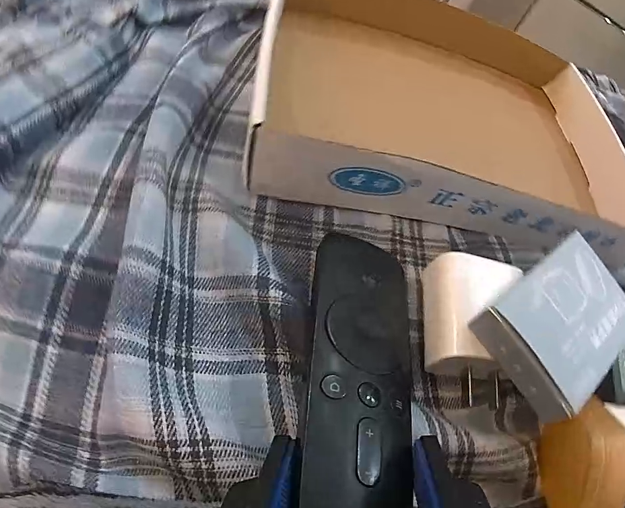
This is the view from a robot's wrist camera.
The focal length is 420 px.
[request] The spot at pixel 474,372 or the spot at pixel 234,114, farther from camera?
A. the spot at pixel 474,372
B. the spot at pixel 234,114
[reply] B. the spot at pixel 234,114
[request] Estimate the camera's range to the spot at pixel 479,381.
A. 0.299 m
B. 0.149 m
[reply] B. 0.149 m
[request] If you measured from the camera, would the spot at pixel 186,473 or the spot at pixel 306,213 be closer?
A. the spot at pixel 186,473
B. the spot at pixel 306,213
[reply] A. the spot at pixel 186,473
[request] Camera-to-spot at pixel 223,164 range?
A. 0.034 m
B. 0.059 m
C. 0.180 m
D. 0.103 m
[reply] C. 0.180 m
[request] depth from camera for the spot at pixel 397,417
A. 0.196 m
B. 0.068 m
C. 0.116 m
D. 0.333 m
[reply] C. 0.116 m
